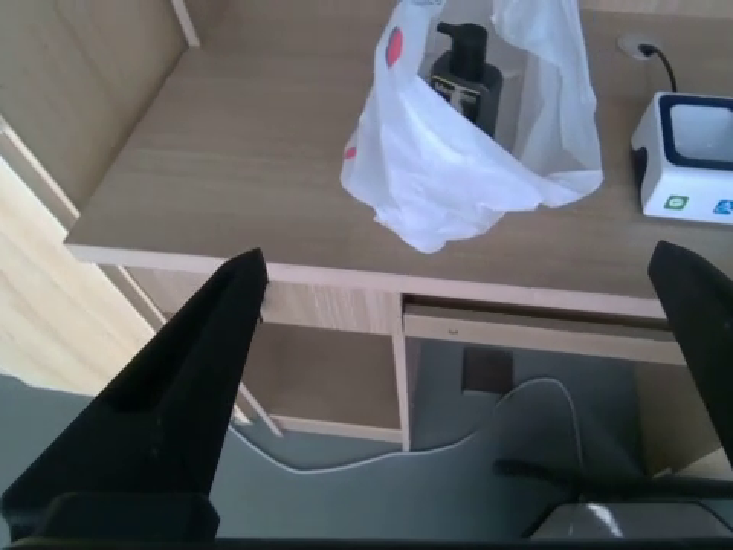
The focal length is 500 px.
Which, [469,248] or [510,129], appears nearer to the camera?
[469,248]

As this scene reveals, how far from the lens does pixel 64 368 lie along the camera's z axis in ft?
3.306

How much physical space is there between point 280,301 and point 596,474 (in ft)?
2.700

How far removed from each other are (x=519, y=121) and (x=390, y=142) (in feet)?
0.723

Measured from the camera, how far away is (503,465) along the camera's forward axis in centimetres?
103.1

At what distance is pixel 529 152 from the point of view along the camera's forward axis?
48.8cm

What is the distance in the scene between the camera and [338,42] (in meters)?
0.684

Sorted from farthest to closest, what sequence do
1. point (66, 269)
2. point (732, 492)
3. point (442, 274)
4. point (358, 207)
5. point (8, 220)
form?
1. point (732, 492)
2. point (66, 269)
3. point (8, 220)
4. point (358, 207)
5. point (442, 274)

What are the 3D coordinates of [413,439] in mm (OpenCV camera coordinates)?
(103, 357, 1082)

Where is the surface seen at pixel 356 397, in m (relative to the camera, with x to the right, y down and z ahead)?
(-0.018, 0.251, 1.029)

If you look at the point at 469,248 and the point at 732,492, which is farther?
the point at 732,492

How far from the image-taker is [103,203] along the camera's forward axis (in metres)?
0.532

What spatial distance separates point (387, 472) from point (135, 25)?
88.6 cm

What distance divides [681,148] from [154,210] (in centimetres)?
51.2

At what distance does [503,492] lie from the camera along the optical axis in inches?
39.47

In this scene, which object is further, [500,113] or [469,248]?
[500,113]

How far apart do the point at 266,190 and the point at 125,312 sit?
32.0 centimetres

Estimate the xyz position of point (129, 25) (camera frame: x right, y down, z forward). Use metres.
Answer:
(-0.264, -0.279, 0.590)

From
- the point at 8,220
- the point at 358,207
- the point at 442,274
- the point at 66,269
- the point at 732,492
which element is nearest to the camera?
the point at 442,274

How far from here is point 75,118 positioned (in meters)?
0.541

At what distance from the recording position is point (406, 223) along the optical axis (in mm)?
392

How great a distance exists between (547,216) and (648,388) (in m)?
0.762

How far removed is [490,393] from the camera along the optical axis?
1121mm
